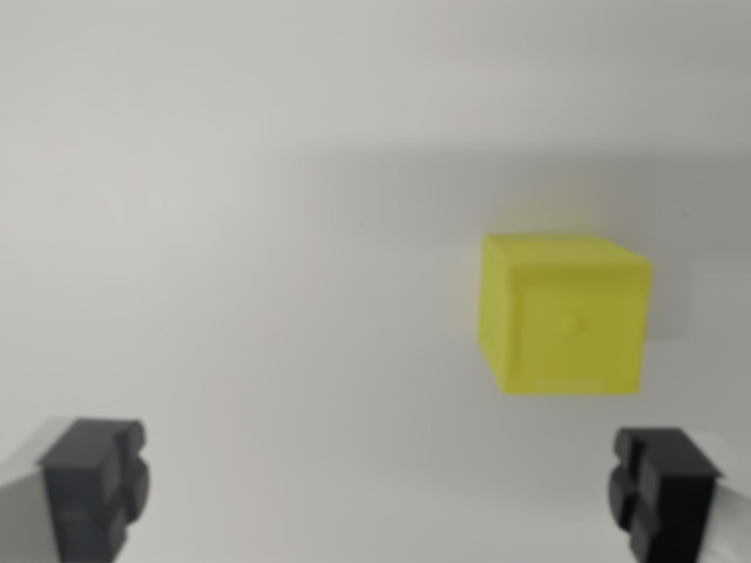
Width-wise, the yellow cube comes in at 2.6 inches.
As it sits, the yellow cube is 2.0 inches tall.
